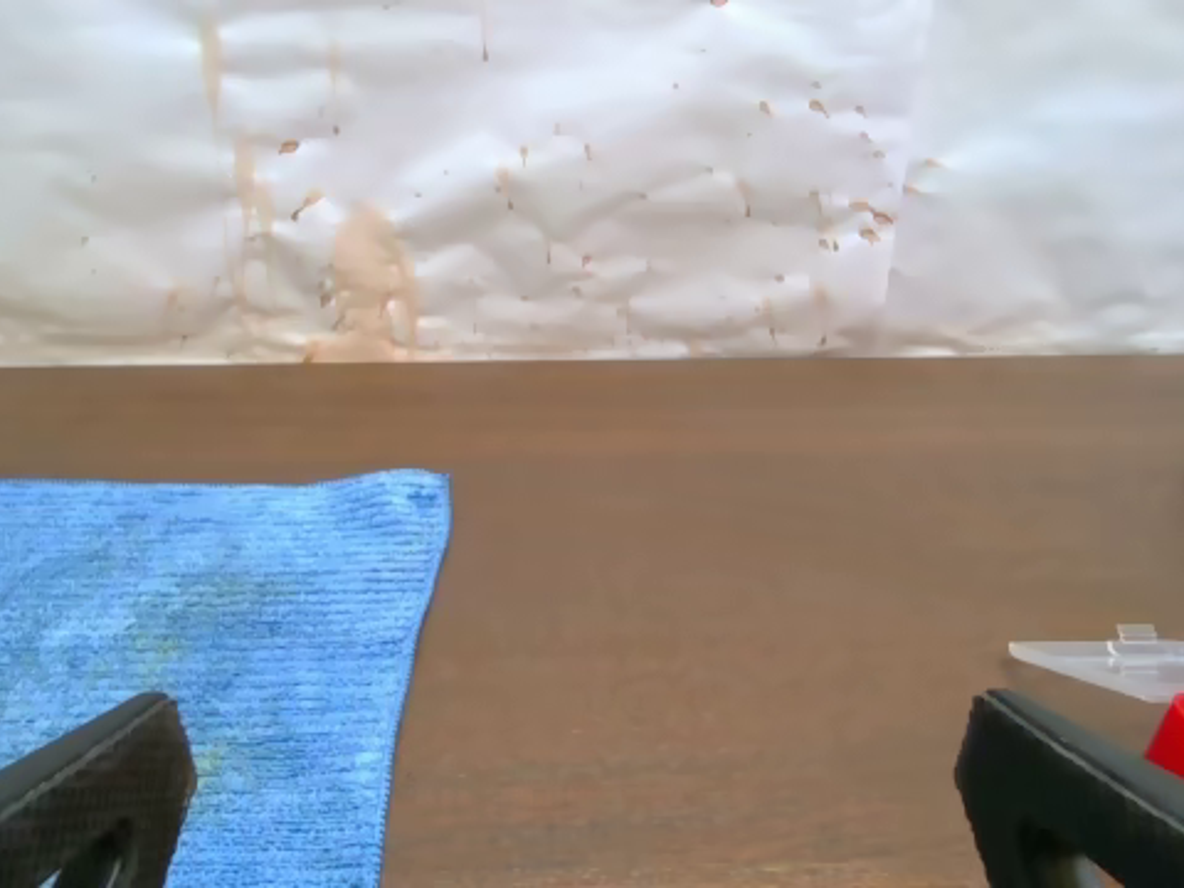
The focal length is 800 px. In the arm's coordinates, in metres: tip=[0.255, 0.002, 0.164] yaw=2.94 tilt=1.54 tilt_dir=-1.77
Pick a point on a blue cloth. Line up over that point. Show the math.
Blue cloth: pixel (55, 595)
Going straight down, the gripper lands: below the picture
Gap right in the picture ≈ -0.246 m
Gap up in the picture ≈ 0.209 m
Picture right, in the arm's axes = (cos(yaw), sin(yaw)) = (cos(2.94), sin(2.94)) = (-0.980, 0.200)
Picture up, in the arm's axes = (-sin(yaw), cos(yaw)) = (-0.200, -0.980)
Move = gap right × picture right + gap up × picture up = -0.246 × (-0.980, 0.200) + 0.209 × (-0.200, -0.980) = (0.199, -0.254) m
Goal = tip + move = (0.255, 0.002) + (0.199, -0.254) = (0.454, -0.252) m
Length of the move = √(0.199² + (-0.254)²) = 0.323 m
Lined up before moving (within 0.02 m)? 0.323 ≥ 0.02, so no
